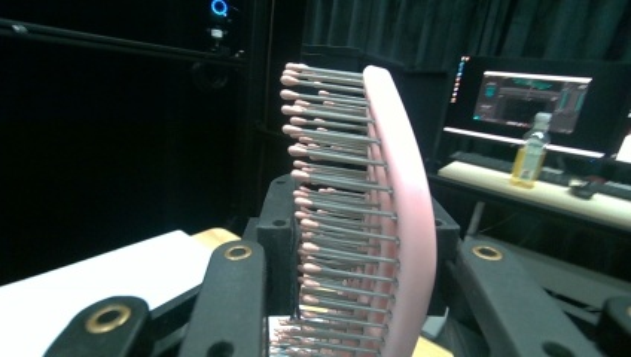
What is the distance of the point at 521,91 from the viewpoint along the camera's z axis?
1.33 metres

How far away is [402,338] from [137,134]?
1.34 metres

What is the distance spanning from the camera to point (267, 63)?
4.682ft

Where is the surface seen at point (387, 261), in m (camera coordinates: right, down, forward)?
(0.017, 0.019, 0.074)

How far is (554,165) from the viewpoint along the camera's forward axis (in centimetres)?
137.2

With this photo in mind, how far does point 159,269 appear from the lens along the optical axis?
0.54m

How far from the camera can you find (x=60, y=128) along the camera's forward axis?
101.0cm

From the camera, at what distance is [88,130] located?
1074mm

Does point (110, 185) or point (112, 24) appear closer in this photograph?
point (112, 24)

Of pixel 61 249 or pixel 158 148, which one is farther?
pixel 158 148

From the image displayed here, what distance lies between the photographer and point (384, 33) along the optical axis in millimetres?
2002

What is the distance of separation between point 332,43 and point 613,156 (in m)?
1.59

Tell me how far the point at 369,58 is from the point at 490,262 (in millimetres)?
1577

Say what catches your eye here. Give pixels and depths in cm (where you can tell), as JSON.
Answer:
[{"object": "bottle", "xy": [530, 152], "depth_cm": 105.8}, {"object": "monitor", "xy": [536, 101], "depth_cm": 130.6}, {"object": "hairbrush", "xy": [372, 223]}]

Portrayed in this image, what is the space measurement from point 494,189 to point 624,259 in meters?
0.95

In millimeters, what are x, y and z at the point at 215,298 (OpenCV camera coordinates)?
(-18, 21, 57)

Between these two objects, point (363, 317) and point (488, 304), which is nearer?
point (488, 304)

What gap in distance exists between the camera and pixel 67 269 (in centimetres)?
50.9
